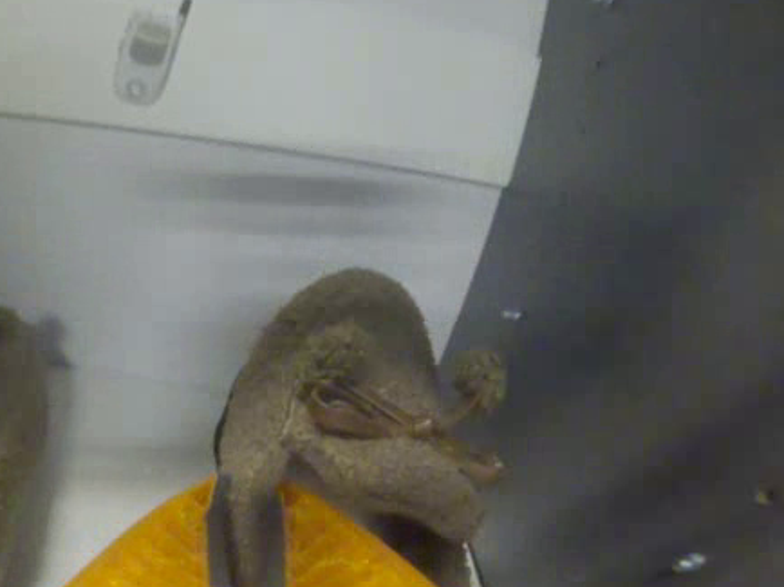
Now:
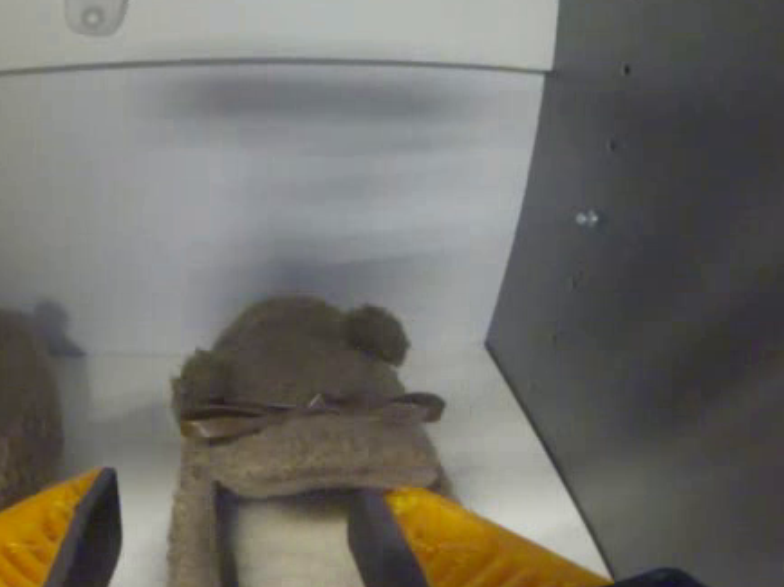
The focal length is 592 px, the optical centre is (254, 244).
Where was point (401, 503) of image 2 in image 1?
[300, 514]
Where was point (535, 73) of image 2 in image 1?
[493, 187]
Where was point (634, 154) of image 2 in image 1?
[558, 265]
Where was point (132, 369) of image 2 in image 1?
[115, 385]
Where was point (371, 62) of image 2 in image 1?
[358, 160]
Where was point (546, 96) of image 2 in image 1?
[499, 208]
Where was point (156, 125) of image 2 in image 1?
[170, 186]
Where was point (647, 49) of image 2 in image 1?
[585, 180]
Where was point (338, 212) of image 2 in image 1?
[308, 280]
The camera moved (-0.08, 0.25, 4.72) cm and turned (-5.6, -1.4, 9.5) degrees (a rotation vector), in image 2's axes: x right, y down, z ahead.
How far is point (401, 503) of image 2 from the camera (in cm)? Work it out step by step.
In image 1: (300, 514)
Lens distortion: too large to triangulate
Depth ≈ 12.3 cm
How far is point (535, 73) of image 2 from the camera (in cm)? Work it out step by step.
In image 1: (493, 187)
Lens distortion: too large to triangulate
Depth ≈ 22.6 cm
